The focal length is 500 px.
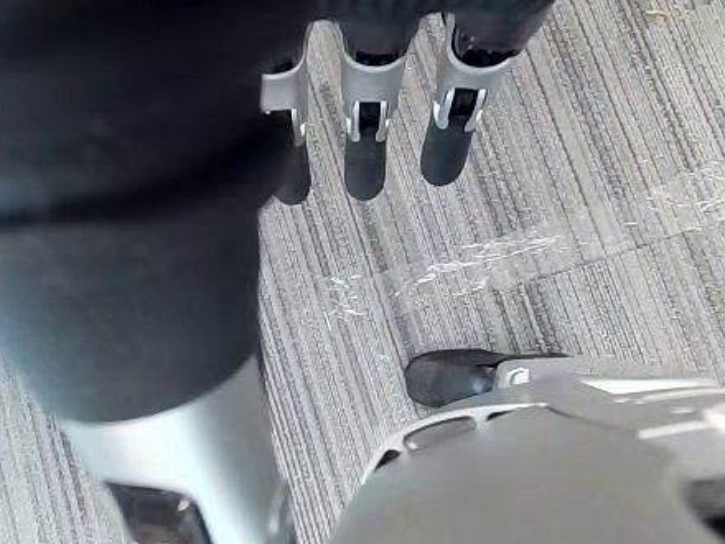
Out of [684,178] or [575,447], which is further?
[684,178]

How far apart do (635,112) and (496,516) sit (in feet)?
1.909

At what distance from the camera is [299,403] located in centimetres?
60.5

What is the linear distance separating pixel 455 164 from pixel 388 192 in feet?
1.387

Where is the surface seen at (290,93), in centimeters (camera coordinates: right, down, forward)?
(-1.8, -4.5, 12.8)

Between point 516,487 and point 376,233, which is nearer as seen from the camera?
point 516,487

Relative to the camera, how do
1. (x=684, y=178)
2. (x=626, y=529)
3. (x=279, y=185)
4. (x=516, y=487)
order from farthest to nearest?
1. (x=684, y=178)
2. (x=516, y=487)
3. (x=626, y=529)
4. (x=279, y=185)

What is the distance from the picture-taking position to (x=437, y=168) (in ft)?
0.672

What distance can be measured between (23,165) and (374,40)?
0.106 m

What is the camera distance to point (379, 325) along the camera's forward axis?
1.980 ft

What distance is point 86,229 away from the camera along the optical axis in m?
0.042

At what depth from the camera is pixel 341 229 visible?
2.044 ft

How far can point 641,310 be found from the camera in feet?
1.871

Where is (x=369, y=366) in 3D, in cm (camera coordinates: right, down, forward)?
(0.8, 11.3, 59.9)

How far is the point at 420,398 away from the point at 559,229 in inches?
9.53

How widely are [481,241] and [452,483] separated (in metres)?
0.472

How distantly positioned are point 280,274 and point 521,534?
53.1cm

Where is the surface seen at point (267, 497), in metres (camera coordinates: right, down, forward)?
(-0.013, 0.031, 0.067)

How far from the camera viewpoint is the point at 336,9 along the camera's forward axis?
73 mm

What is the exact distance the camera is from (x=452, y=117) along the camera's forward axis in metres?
0.174

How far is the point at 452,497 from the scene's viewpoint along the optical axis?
0.143 meters

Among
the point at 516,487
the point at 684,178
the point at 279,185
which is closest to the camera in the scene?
the point at 279,185

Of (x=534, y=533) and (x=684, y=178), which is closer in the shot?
(x=534, y=533)
